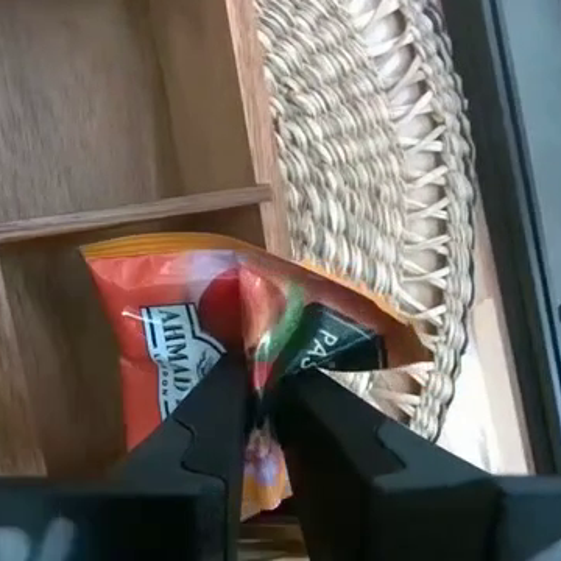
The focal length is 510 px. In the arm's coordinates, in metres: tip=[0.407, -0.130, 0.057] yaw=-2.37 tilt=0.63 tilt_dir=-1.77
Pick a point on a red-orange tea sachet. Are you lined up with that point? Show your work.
Red-orange tea sachet: at (178, 337)
Going straight down, the gripper lands at: (139, 336)
Offset right in the image ~ -0.019 m (measured in the arm's xy plane; from this camera angle, the point appears right of the landing spot)
Offset up in the image ~ 0.008 m
Image right, in the arm's axes = (cos(yaw), sin(yaw)) = (cos(-2.37), sin(-2.37)) = (-0.717, -0.697)
Image up, in the arm's axes = (-sin(yaw), cos(yaw)) = (0.697, -0.717)
Move = offset right * image right + offset up * image up = -0.019 * (-0.717, -0.697) + 0.008 * (0.697, -0.717) = (0.019, 0.008) m
Goal = tip + move = (0.407, -0.130) + (0.019, 0.008) = (0.426, -0.122) m
Length of the move = sqrt(0.019**2 + 0.008**2) = 0.021 m
Lined up (within 0.02 m)? 0.021 >= 0.02, so no
